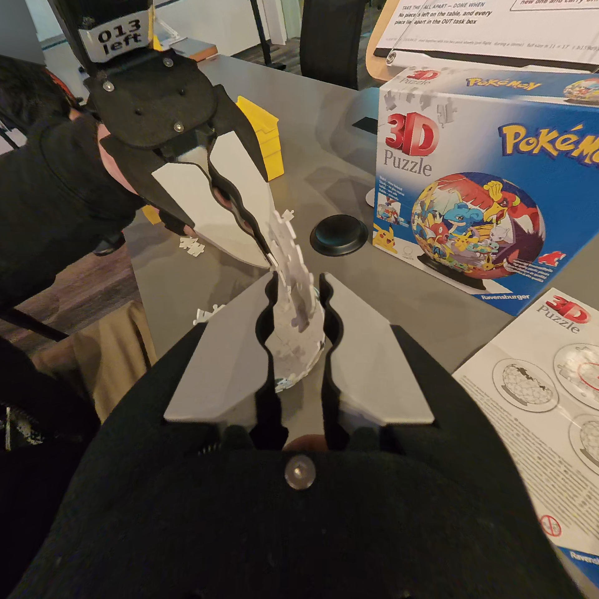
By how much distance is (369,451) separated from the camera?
53 mm

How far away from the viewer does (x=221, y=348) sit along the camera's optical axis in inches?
3.27

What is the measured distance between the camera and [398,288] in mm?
325

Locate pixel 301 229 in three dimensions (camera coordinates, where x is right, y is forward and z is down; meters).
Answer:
(0.003, 0.428, -0.119)

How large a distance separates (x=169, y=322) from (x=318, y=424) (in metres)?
0.26

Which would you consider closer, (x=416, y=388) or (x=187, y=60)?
(x=416, y=388)

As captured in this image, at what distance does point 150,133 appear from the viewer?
0.514 ft

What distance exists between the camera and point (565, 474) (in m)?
0.20

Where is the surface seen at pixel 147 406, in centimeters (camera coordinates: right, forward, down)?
(-4.0, 6.5, 2.8)

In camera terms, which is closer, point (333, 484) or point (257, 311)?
point (333, 484)

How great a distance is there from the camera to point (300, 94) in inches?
31.24

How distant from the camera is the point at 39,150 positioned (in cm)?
22.4

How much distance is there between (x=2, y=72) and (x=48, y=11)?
110.48 inches

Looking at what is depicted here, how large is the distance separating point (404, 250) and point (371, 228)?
83mm

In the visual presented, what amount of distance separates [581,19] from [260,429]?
0.44 meters

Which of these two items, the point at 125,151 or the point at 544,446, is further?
the point at 544,446

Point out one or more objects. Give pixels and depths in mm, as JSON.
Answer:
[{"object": "black sleeve", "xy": [48, 181], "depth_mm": 231}]

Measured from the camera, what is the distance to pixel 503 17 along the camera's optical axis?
233 millimetres
